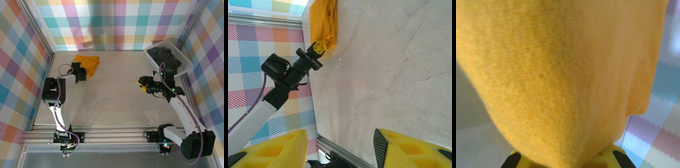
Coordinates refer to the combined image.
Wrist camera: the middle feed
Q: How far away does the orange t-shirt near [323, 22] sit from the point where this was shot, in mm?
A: 483
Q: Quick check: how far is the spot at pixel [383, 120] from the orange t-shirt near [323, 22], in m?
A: 0.377
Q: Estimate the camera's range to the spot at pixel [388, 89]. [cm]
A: 32.2
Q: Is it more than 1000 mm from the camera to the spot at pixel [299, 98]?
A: No
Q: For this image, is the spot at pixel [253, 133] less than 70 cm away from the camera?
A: Yes
